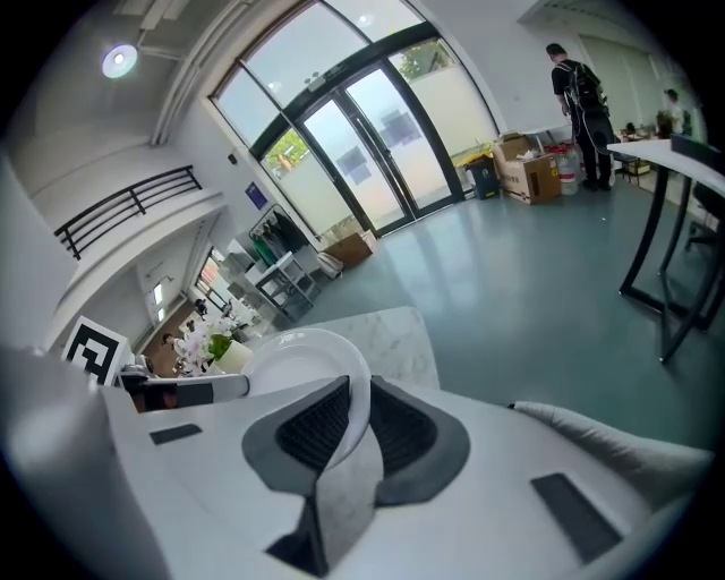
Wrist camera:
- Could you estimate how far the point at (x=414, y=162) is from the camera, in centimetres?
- I'd say 208.2 cm.
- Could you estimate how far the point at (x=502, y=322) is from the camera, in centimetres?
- I'd say 82.7 cm.
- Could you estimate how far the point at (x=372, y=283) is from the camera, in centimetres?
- I'd say 195.9 cm.
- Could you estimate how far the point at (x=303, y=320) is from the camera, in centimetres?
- I'd say 230.8 cm.
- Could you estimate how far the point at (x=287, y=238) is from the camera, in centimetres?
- I'd say 266.6 cm.
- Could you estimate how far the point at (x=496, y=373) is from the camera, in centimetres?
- I'd say 67.7 cm.
